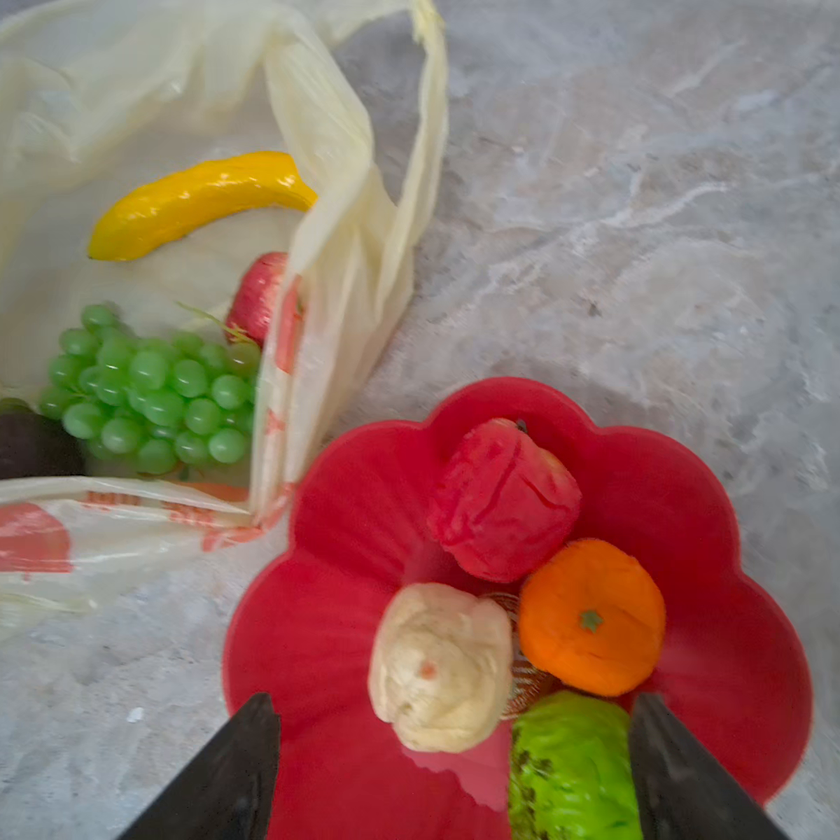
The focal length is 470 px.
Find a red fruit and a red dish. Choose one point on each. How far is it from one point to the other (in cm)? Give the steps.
Red fruit: at (502, 498), depth ≈ 21.0 cm
Red dish: at (684, 512), depth ≈ 23.5 cm
Offset in the image plane ≈ 9.4 cm
Depth offset = 23.5 - 21.0 = 2.5 cm
Total distance = sqrt(offset in the image plane^2 + depth offset^2) = sqrt(9.4^2 + 2.5^2) = 9.7 cm
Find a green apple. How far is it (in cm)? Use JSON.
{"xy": [572, 771], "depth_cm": 18.0}
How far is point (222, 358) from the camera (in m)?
0.27
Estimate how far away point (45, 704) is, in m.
0.27
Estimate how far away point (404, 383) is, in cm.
30.4
